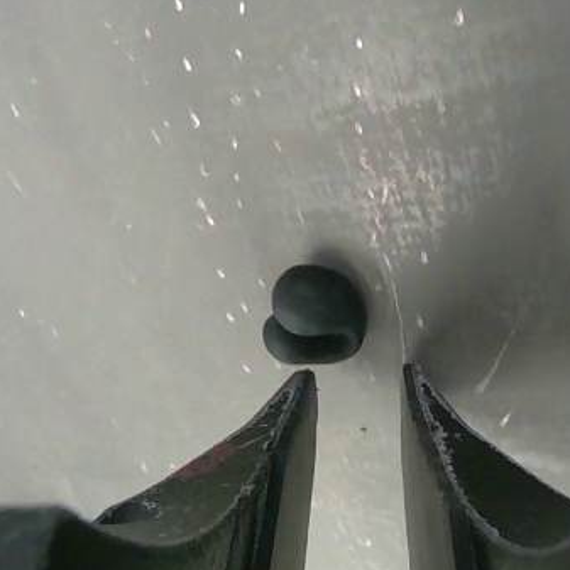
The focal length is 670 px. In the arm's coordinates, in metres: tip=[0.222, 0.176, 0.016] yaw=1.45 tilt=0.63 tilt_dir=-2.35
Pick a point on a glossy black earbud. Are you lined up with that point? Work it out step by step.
Glossy black earbud: pixel (317, 325)
Going straight down, the gripper lands at: (376, 370)
Error right in the picture ≈ -0.009 m
Error up in the picture ≈ 0.015 m
Picture right, in the arm's axes = (cos(yaw), sin(yaw)) = (cos(1.45), sin(1.45)) = (0.121, 0.993)
Picture up, in the arm's axes = (-sin(yaw), cos(yaw)) = (-0.993, 0.121)
Move = error right × picture right + error up × picture up = -0.009 × (0.121, 0.993) + 0.015 × (-0.993, 0.121) = (-0.016, -0.007) m
Goal = tip + move = (0.222, 0.176) + (-0.016, -0.007) = (0.206, 0.169) m
Length of the move = √((-0.016)² + (-0.007)²) = 0.017 m
Lined up (within 0.02 m)? 0.017 < 0.02, so yes
